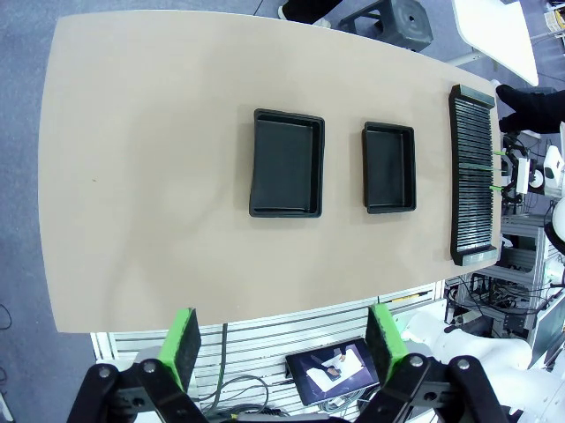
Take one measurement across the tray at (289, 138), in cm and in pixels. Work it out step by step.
Actual size ≈ 12.9 cm
Opposite edges: (253, 163), (322, 165)
Size in the image = sqrt((322 - 253)^2 + (165 - 163)^2) = 69 px
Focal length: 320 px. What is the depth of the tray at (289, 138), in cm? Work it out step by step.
Depth = focal length * actual size / size in the image = 320 * 12.9 / 69 = 59.8 cm
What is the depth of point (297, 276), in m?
0.62
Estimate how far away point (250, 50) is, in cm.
54.6
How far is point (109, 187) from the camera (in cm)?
48.3
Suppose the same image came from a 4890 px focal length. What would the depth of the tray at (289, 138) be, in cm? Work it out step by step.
Depth = focal length * actual size / size in the image = 4890 * 12.9 / 69 = 914.2 cm
